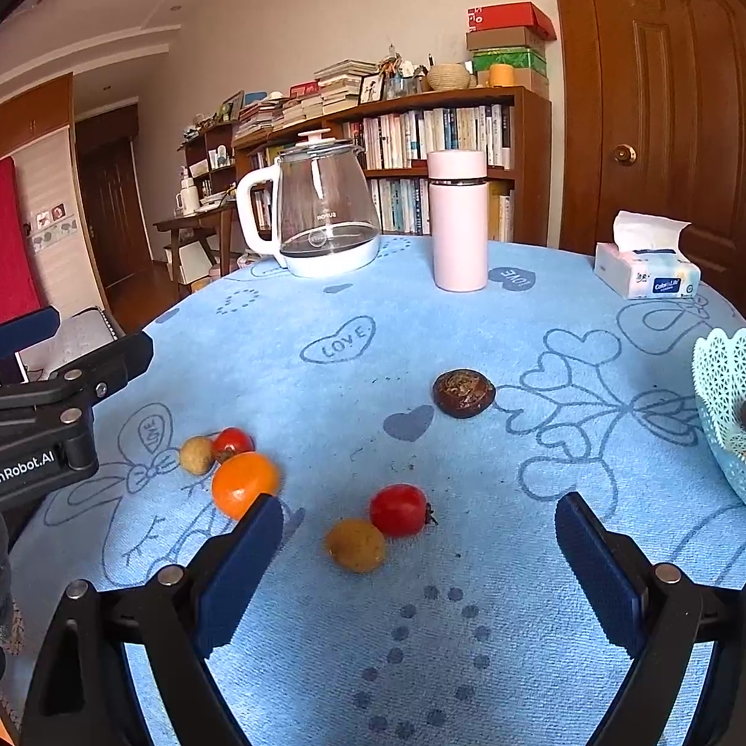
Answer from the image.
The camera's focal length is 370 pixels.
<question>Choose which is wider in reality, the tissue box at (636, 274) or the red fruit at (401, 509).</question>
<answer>The tissue box</answer>
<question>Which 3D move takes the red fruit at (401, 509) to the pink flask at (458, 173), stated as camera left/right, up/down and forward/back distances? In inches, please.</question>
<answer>Right: 2.0 inches, up: 11.0 inches, forward: 6.1 inches</answer>
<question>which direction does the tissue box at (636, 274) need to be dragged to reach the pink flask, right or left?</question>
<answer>Left</answer>
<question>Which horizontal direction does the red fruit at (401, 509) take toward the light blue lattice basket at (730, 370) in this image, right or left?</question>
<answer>Right</answer>
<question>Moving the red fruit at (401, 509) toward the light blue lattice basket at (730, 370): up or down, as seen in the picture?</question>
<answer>Up</answer>
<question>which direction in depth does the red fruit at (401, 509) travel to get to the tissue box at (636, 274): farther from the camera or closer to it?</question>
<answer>Farther</answer>
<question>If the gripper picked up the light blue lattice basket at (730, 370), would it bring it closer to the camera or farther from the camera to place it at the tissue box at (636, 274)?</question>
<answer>Farther</answer>
